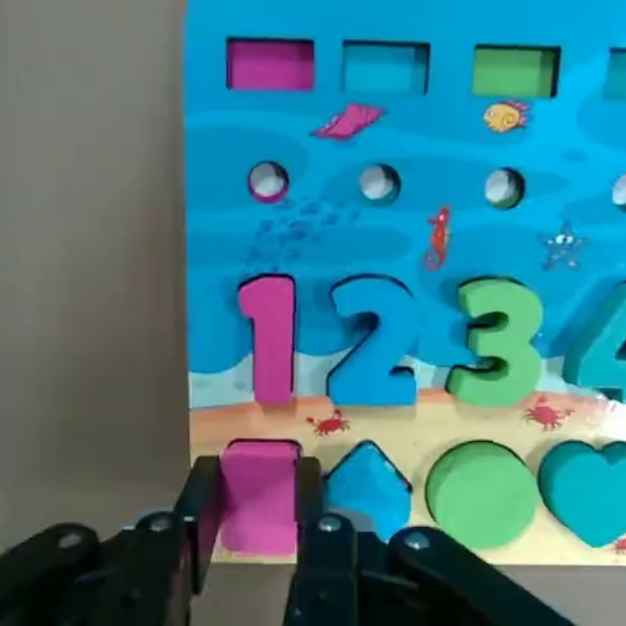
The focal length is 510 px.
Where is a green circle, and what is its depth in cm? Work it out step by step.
Location: (480, 493)
Edge pixels: (436, 461), (528, 525)
Size in the image = sqrt((528 - 436)^2 + (525 - 461)^2) = 112 px
True size: about 3.6 cm
Depth = focal length * true size / size in the image = 510 * 3.6 / 112 = 16.4 cm
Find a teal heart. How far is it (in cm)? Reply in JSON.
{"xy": [600, 485], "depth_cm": 15.7}
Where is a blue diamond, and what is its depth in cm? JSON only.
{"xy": [374, 483], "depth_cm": 15.8}
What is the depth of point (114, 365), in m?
0.16
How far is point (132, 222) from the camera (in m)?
0.15
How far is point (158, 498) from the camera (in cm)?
16.7
